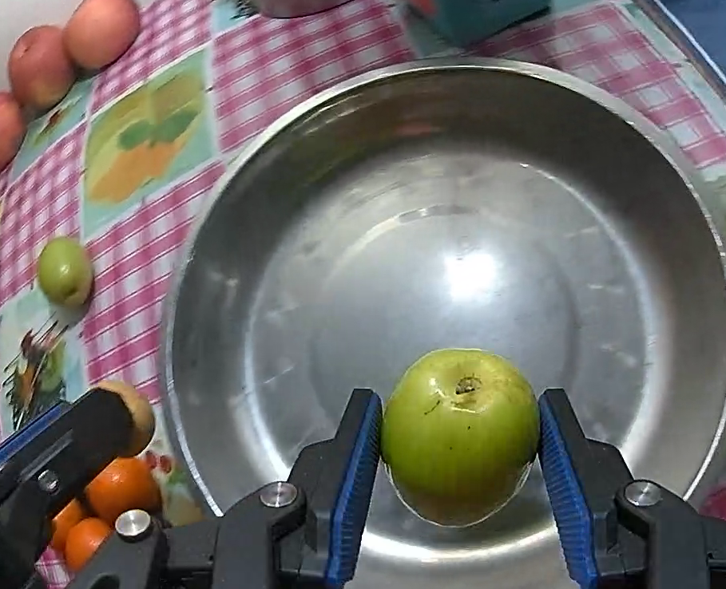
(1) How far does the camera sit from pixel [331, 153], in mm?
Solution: 226mm
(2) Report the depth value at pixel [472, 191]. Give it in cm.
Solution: 21.1cm
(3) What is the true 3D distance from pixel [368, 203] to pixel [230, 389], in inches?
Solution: 4.2in
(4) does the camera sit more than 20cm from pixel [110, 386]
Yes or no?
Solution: no
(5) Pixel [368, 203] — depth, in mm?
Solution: 227mm
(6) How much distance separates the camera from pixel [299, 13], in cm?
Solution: 29.1cm
